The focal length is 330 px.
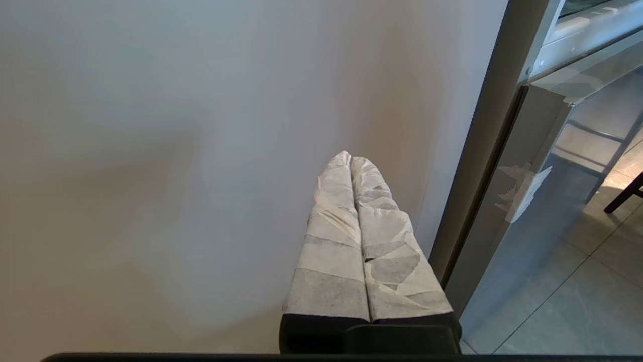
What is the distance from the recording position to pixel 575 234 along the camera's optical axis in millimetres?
1246

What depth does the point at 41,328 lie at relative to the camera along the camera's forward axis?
0.23 m

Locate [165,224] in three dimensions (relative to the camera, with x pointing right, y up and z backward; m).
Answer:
(-0.113, -0.029, -0.239)

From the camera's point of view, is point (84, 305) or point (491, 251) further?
point (491, 251)

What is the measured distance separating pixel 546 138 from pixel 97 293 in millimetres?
490

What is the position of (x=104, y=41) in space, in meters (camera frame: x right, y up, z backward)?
(-0.105, 0.070, -0.160)

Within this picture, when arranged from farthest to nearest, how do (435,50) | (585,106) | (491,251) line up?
1. (491,251)
2. (585,106)
3. (435,50)

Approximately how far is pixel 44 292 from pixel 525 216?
0.59 m

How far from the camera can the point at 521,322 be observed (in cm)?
100.0

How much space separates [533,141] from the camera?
1.375 ft

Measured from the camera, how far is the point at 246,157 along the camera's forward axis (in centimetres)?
24.9

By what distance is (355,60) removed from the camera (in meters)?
0.26

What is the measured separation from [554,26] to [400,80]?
0.25 m

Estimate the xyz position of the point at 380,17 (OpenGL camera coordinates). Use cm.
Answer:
(4.6, 12.7, -25.0)

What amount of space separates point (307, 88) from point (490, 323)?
1049 millimetres

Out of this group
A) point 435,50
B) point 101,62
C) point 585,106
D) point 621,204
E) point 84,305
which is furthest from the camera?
point 621,204

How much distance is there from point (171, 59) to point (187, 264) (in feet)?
0.55

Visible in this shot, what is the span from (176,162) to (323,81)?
0.12 metres

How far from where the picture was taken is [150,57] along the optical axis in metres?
0.17

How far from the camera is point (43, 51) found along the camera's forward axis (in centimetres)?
14.9

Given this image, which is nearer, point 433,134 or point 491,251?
point 433,134

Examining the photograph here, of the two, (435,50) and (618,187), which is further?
(618,187)

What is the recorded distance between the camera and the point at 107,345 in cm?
27.3
